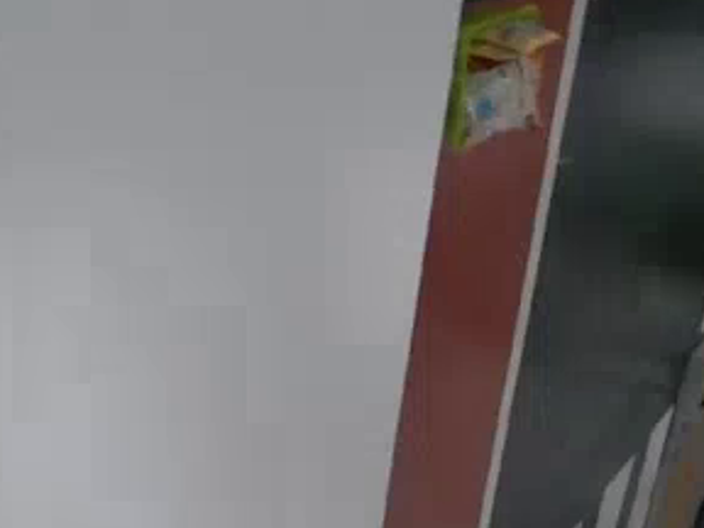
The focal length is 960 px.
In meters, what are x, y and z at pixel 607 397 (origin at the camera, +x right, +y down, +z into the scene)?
(1.317, 0.688, 4.892)

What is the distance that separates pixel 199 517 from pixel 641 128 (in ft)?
12.732

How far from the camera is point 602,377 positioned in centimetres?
468.4

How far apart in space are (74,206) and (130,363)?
81 mm

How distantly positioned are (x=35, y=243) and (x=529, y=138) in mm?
2836

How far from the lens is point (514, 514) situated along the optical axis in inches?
158.57

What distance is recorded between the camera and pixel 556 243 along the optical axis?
356.9 centimetres

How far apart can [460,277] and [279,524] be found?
239.7 centimetres

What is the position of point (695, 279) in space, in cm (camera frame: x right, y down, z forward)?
(214.0, 10.3, 597.9)

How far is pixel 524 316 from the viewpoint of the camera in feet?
11.456

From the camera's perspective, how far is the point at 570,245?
3719mm

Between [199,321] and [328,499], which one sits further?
[328,499]

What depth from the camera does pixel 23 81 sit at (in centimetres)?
33.5

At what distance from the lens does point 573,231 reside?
12.142 feet

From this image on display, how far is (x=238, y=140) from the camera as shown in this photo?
44.1 cm

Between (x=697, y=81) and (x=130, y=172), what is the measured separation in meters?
4.733

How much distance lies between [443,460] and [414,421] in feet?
1.173

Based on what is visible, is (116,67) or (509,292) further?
(509,292)

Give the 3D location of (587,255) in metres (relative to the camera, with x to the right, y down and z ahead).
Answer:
(0.962, -0.030, 3.934)

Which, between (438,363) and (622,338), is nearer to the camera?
(438,363)

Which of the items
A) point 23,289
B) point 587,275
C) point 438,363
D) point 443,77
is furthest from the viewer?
point 587,275

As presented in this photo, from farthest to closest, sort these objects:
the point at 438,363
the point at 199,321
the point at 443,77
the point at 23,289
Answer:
the point at 438,363
the point at 443,77
the point at 199,321
the point at 23,289

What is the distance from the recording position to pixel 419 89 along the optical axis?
56.4 cm
